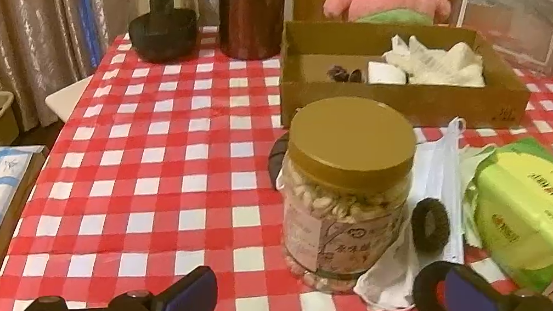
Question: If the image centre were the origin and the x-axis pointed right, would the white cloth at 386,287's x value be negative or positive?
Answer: positive

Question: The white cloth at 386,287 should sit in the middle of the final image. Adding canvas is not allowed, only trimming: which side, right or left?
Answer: left

